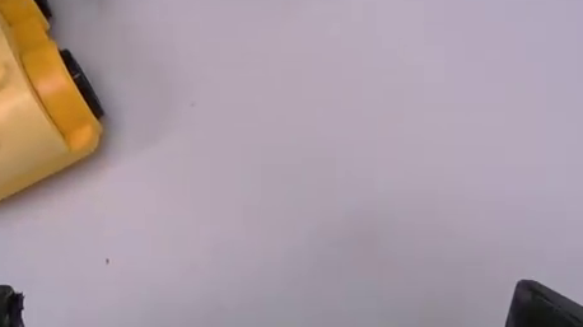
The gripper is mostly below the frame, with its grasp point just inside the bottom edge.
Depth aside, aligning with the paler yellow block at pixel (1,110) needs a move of 7.7 cm left and 1.4 cm up.
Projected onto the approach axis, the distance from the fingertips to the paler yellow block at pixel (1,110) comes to 6.3 cm.
